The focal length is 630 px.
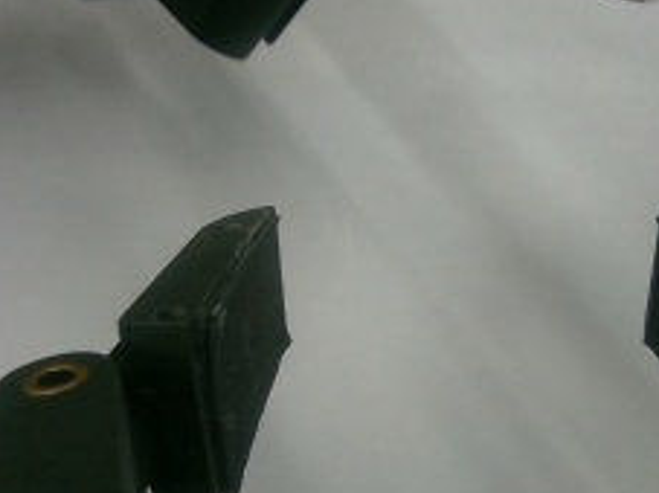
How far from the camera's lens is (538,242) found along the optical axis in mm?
183

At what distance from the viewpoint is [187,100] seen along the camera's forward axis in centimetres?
24.1

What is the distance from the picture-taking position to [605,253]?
0.578 ft

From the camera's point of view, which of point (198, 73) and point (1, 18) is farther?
point (1, 18)

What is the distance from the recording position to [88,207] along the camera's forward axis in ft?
0.756

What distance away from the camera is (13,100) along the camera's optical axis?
0.262 m

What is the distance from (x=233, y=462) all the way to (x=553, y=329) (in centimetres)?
11.7

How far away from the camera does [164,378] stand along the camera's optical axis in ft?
0.245

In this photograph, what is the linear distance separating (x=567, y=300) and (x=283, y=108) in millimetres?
119

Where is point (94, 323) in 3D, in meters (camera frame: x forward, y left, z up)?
(0.210, 0.073, -0.024)

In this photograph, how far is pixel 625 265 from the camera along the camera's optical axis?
17.3 centimetres

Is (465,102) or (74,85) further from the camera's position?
(74,85)

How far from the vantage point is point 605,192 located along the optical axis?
7.26 inches

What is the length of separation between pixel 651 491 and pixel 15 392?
0.144m

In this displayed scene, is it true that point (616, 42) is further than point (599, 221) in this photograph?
Yes

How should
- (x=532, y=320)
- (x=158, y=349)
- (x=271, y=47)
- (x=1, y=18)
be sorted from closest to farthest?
(x=158, y=349) → (x=532, y=320) → (x=271, y=47) → (x=1, y=18)

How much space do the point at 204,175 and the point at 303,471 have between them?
0.106m

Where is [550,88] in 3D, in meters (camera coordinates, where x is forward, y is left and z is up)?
(0.205, -0.074, 0.053)

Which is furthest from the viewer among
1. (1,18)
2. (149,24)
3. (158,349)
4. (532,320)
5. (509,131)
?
(1,18)

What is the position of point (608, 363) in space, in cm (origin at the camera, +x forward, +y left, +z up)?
(16.3, -7.6, -3.2)

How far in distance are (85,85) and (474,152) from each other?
151 mm

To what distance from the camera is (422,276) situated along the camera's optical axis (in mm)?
188

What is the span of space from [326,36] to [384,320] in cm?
11.4
